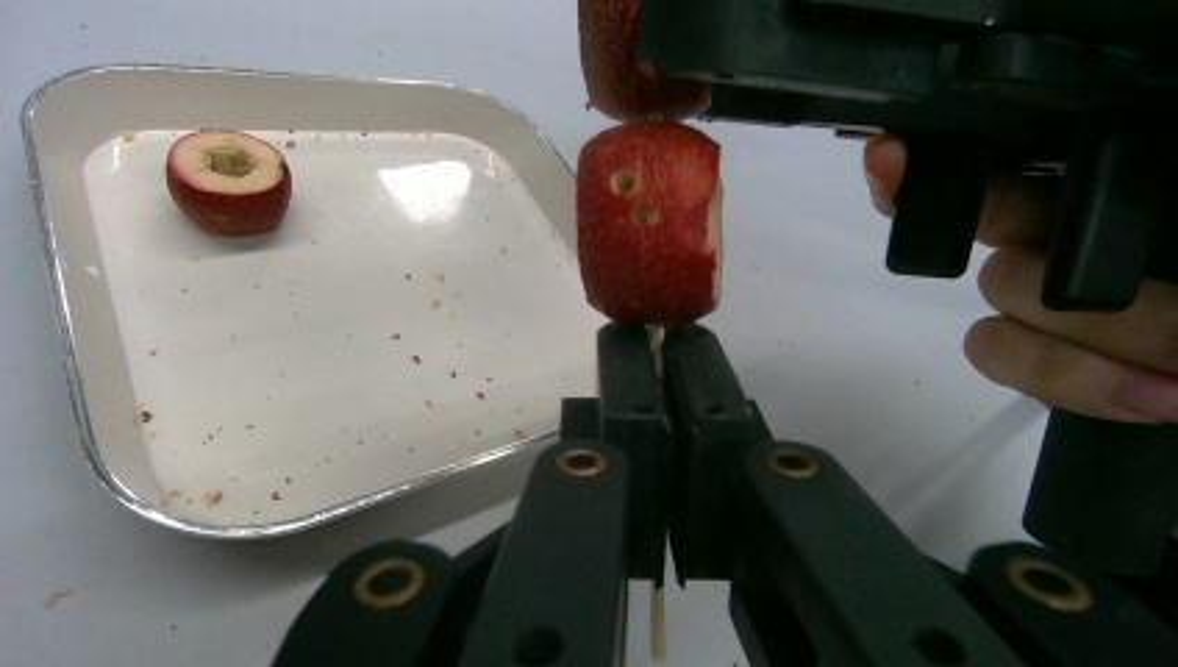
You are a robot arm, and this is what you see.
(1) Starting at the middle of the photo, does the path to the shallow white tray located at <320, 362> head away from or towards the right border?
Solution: Away from.
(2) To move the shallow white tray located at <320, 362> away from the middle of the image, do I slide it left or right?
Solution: Left.
